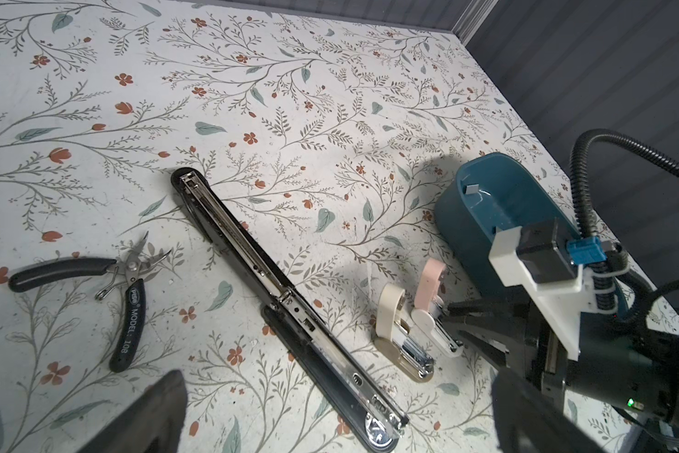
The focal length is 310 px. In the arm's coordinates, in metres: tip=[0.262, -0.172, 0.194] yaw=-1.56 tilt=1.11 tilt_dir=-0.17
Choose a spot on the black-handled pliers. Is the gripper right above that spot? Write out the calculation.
Black-handled pliers: at (63, 269)
Where the gripper would land: (250, 422)
Gap right in the image ~ -0.150 m
Gap up in the image ~ 0.086 m
Image right, in the arm's axes = (cos(yaw), sin(yaw)) = (cos(-1.56), sin(-1.56)) = (0.011, -1.000)
Image up, in the arm's axes = (-sin(yaw), cos(yaw)) = (1.000, 0.011)
Move = gap right * image right + gap up * image up = -0.150 * (0.011, -1.000) + 0.086 * (1.000, 0.011) = (0.084, 0.151) m
Target = tip + move = (0.262, -0.172) + (0.084, 0.151) = (0.346, -0.021) m
Length of the move = sqrt(0.084**2 + 0.151**2) = 0.173 m
Lined up (within 0.02 m)? 0.173 >= 0.02, so no
